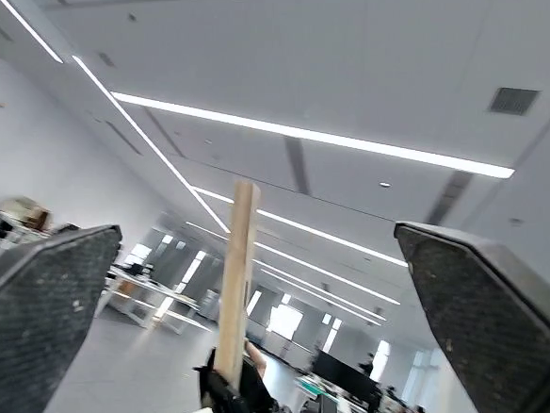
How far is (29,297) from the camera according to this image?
56mm

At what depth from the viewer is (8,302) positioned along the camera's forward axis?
5.1cm

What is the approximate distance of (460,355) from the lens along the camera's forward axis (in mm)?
64

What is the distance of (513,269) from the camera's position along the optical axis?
57 millimetres

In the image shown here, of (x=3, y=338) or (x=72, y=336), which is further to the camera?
(x=72, y=336)

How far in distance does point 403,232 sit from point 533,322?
46 millimetres

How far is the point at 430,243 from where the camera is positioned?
0.075 m

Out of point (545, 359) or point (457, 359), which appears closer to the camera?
point (545, 359)

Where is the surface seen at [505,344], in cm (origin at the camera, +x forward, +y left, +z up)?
(5.1, -4.3, -2.6)

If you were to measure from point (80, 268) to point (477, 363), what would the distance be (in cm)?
9.6

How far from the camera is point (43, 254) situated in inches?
2.49

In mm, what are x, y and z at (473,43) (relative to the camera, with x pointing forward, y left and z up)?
(1458, -985, 803)

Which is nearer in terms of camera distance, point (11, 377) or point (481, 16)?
point (11, 377)

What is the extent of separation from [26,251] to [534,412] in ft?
0.331

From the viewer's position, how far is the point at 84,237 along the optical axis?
0.260ft

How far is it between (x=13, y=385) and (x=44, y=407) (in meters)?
0.015

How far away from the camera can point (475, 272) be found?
0.059m

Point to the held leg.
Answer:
(234, 298)
